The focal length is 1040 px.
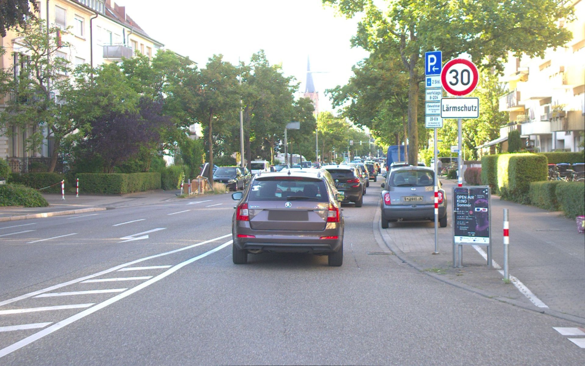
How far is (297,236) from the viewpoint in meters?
15.1

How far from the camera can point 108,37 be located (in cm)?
7432

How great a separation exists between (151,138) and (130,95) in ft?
7.80

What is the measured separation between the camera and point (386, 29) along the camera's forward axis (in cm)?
3502

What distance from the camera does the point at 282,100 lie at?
74.3 metres

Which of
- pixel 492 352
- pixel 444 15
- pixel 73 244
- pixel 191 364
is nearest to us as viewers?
pixel 191 364

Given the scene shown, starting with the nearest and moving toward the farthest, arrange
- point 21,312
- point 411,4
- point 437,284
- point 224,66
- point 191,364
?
point 191,364
point 21,312
point 437,284
point 411,4
point 224,66

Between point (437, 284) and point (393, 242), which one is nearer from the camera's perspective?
point (437, 284)

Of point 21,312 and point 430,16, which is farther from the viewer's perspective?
point 430,16

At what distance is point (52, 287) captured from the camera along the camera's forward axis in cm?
1316

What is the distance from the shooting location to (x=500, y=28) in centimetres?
2933

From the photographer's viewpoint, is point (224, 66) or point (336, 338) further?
point (224, 66)

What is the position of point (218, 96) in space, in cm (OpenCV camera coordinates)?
(-407, -463, 5889)

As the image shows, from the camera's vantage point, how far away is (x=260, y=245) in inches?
598

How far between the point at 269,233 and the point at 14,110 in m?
39.6

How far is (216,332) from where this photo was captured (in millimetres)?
9877

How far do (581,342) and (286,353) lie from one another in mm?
2836

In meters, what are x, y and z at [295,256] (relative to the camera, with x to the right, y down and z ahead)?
(0.07, 1.12, 15.35)

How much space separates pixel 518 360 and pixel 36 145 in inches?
2024

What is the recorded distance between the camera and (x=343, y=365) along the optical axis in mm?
8293

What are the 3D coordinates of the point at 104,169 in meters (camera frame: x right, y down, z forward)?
(-10.89, -0.57, 61.22)

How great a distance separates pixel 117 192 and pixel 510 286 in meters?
40.7

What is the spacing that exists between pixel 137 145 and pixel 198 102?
5.86m
